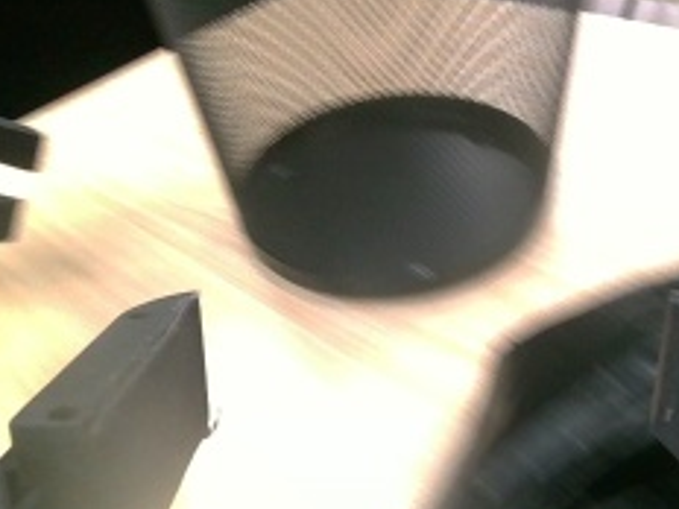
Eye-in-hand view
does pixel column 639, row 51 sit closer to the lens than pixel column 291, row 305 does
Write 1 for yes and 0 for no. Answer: 0
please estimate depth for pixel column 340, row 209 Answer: 31.7 cm.
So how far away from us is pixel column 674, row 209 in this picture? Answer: 35.4 cm.
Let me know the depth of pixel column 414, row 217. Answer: 31.2 cm.
